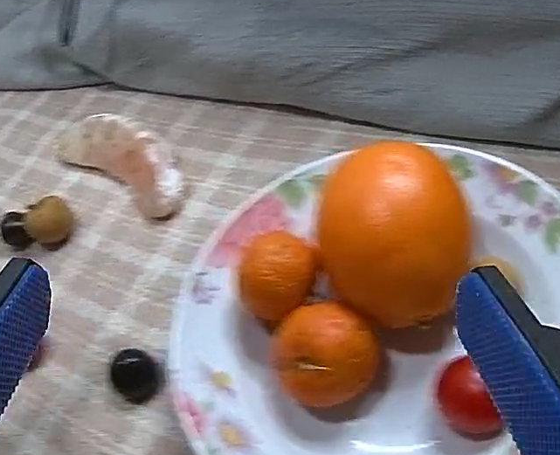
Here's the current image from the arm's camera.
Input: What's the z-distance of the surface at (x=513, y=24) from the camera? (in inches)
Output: 9.9 inches
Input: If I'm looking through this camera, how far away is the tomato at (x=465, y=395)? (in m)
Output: 0.179 metres
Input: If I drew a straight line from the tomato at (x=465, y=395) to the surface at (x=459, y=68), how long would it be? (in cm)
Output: 17.7 centimetres
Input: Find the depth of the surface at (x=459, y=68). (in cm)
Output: 27.4 centimetres
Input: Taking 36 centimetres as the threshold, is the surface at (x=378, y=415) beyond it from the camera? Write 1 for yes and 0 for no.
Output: 0
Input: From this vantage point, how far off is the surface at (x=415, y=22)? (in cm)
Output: 27.4 centimetres
